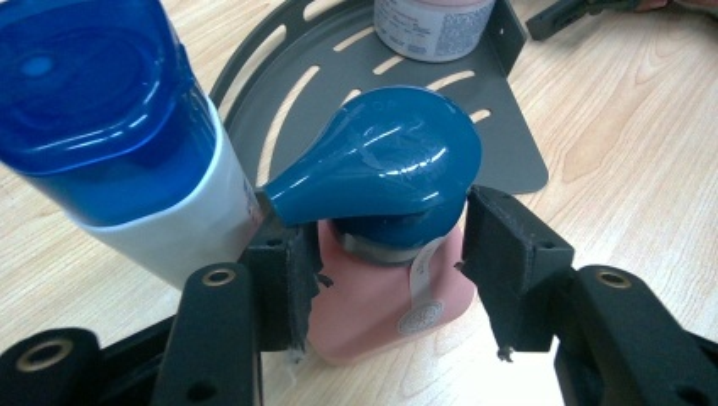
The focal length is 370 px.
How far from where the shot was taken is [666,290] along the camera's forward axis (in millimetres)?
219

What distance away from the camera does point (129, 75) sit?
6.1cm

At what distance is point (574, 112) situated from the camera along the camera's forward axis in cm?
28.1

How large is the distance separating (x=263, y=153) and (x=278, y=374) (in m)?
0.140

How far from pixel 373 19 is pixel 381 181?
27.0 centimetres

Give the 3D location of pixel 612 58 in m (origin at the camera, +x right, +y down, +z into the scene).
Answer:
(0.215, -0.124, 0.310)

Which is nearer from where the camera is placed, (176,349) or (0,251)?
(176,349)

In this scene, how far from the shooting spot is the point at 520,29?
262 millimetres

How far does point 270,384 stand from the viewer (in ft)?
0.612

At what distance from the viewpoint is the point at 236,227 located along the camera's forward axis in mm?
79

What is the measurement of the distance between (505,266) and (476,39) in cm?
25.8

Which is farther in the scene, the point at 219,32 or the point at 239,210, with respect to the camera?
the point at 219,32

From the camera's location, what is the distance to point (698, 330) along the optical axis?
0.686ft

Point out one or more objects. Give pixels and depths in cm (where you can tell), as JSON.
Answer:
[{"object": "blue cap", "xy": [109, 127], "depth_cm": 5.7}, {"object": "pump bottle", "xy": [385, 296]}]

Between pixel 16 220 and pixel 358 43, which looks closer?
pixel 16 220

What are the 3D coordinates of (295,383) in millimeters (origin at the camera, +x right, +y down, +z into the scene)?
(-33, 92, 187)

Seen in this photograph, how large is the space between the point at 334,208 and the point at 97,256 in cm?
19.9

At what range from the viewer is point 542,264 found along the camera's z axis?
2.99 inches
